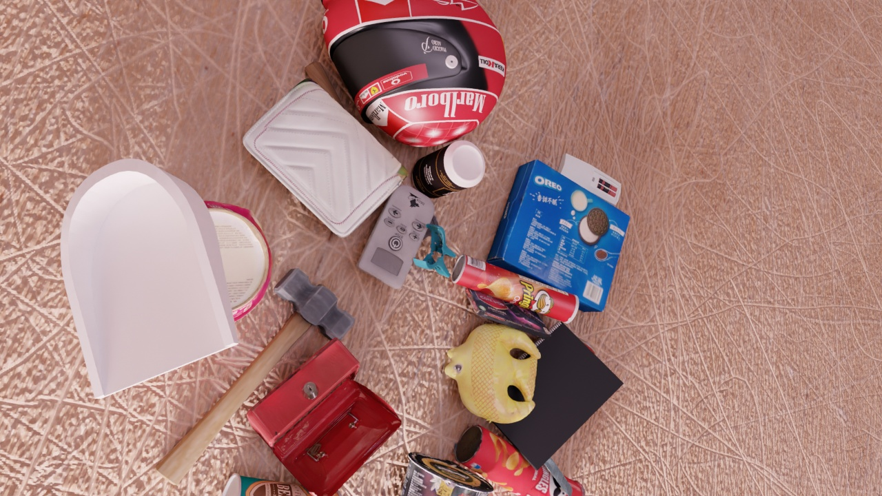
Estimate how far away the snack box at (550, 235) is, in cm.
113.2
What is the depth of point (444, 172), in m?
0.96
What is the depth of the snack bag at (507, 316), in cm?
106.2
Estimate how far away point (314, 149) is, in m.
0.85
